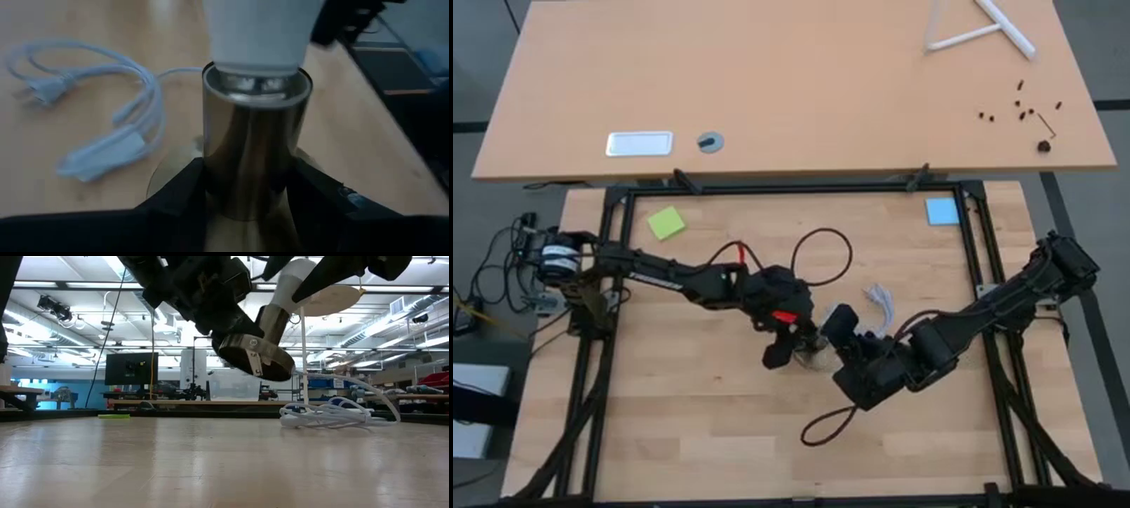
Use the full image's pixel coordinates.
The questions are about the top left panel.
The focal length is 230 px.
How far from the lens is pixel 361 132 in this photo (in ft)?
0.978

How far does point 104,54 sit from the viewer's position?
270 mm

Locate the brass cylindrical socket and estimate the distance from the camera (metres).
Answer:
[254, 133], 0.074 metres

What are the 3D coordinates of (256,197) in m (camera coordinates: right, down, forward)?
(0.013, 0.028, 0.091)

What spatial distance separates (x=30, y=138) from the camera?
20.2 cm

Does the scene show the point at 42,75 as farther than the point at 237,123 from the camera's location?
Yes

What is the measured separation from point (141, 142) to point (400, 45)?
8.529 feet

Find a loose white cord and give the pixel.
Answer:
[149, 95]

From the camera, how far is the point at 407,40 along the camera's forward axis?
2.139 meters

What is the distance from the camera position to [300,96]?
2.87 inches

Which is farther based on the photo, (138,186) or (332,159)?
(332,159)

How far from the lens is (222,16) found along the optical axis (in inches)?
2.26

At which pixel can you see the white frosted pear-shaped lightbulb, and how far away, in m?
(259, 31), 0.058 m

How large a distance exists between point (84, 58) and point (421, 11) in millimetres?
3562

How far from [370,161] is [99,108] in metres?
0.316

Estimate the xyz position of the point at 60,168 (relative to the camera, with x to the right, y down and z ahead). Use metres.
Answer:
(-0.143, 0.035, 0.194)

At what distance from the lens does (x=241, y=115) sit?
0.071 m

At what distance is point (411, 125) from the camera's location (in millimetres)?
327

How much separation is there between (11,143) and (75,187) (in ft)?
0.235

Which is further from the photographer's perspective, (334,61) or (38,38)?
(334,61)
